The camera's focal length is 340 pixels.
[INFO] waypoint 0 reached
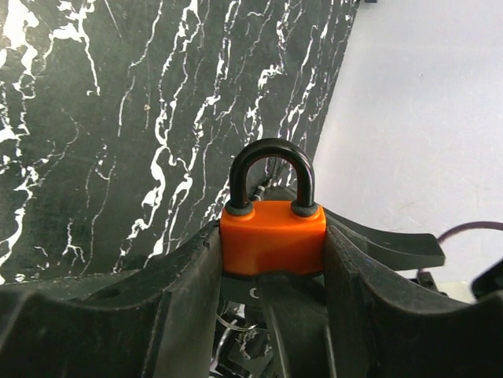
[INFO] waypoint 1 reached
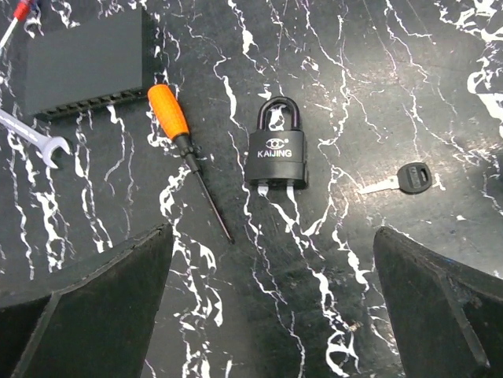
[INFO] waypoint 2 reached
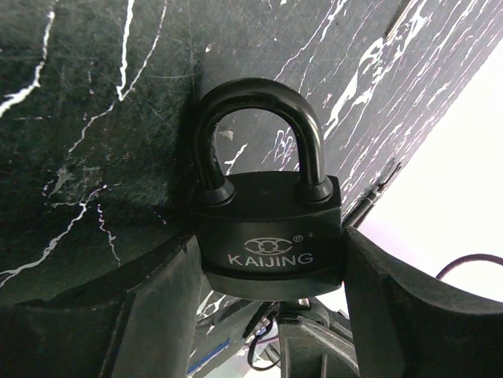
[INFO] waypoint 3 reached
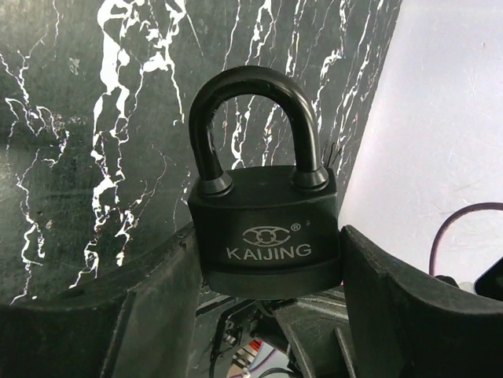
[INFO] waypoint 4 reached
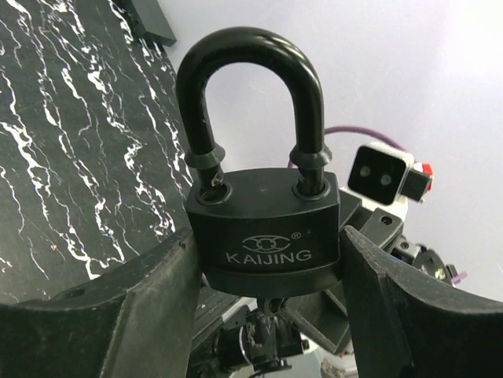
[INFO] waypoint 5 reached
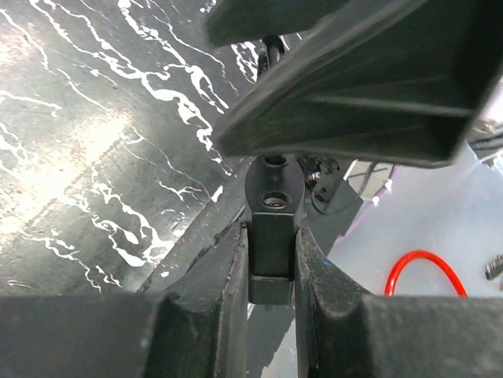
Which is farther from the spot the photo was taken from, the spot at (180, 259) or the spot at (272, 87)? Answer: spot at (180, 259)
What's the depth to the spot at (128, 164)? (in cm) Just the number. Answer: 33.0
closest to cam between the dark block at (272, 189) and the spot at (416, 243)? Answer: dark block at (272, 189)
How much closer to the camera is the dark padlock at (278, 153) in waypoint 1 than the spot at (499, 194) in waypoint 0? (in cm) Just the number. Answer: 21.4
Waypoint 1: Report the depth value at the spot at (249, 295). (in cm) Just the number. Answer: 31.8
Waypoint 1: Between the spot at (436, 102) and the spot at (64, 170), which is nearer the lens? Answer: spot at (436, 102)
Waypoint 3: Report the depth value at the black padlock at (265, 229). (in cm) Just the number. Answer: 11.3
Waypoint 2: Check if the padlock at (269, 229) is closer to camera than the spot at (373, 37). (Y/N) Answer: Y
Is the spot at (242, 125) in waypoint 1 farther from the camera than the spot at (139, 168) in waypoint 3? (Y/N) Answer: Y
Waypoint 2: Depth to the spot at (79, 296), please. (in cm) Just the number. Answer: 7.5
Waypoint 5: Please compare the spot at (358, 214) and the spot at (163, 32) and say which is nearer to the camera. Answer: spot at (163, 32)
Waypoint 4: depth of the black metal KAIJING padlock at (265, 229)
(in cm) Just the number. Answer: 10.9
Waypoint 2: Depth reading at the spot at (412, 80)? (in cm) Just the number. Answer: 27.3
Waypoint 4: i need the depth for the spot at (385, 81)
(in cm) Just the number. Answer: 60.9
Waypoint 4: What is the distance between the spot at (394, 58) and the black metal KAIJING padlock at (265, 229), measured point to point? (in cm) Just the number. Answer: 60.3
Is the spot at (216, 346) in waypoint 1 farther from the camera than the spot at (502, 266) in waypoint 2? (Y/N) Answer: N
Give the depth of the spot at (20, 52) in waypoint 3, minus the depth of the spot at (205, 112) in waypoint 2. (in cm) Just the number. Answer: 6.4
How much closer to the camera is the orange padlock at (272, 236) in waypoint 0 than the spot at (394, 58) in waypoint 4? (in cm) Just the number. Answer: 46.6
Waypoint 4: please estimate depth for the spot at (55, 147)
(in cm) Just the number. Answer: 47.5
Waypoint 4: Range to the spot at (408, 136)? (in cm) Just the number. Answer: 60.6
